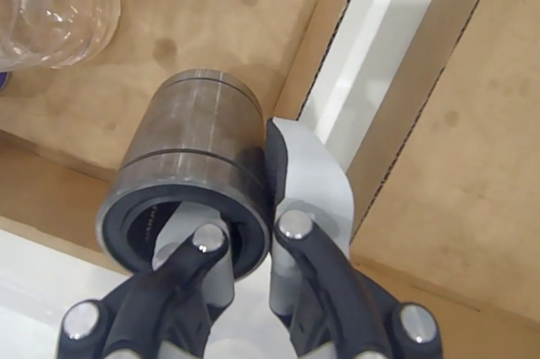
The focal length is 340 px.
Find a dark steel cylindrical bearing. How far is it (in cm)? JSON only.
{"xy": [196, 147], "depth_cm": 10.4}
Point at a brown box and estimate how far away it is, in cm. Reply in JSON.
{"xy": [525, 172], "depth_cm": 19.7}
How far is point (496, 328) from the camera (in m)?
0.211
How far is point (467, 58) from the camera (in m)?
0.180
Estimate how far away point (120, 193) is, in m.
0.096
